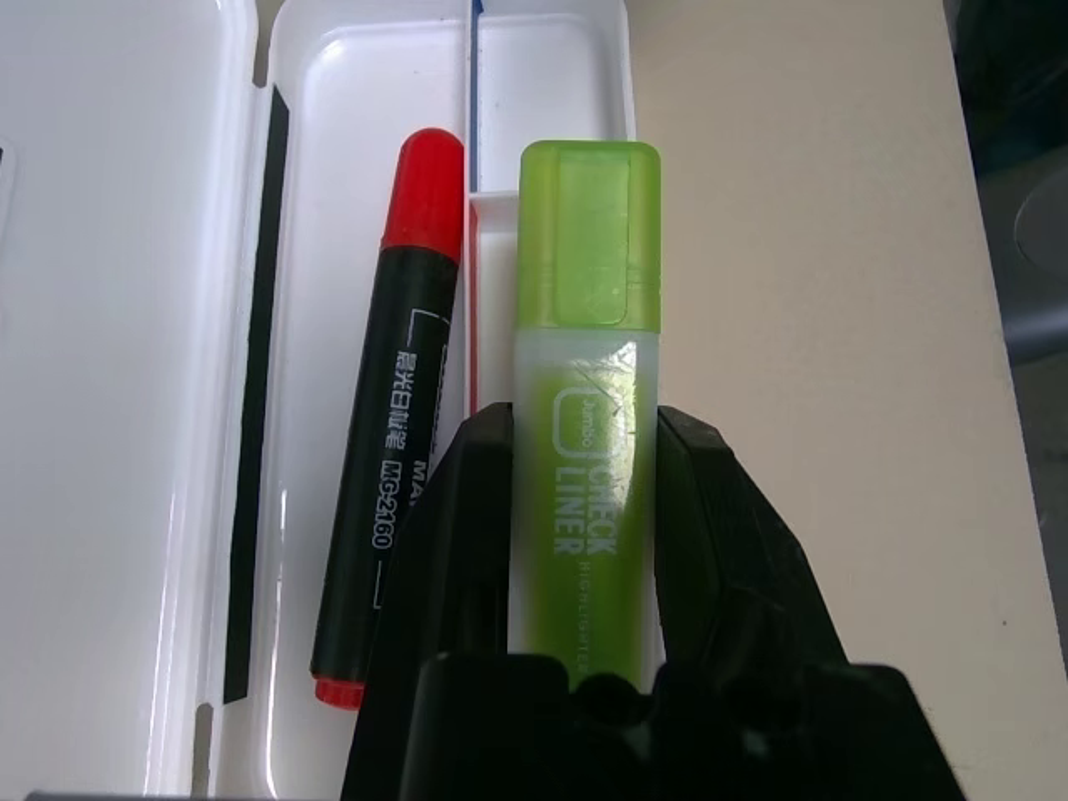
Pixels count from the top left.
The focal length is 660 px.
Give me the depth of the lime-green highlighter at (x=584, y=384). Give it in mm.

Looks like 108 mm.

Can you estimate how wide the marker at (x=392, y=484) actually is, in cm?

About 1.8 cm, judging by the image.

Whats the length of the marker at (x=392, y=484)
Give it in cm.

around 12.6 cm

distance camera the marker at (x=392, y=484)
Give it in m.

It's 0.132 m away.

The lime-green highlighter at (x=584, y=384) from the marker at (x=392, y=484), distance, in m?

~0.047 m

